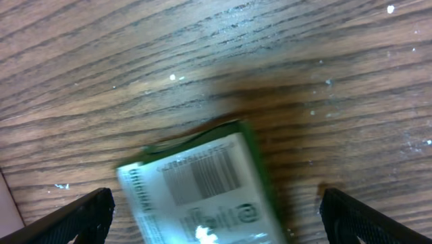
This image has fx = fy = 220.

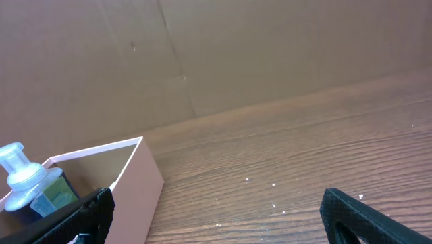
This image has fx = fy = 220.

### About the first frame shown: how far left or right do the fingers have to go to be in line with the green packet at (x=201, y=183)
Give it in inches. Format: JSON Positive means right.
{"right_in": -0.2}

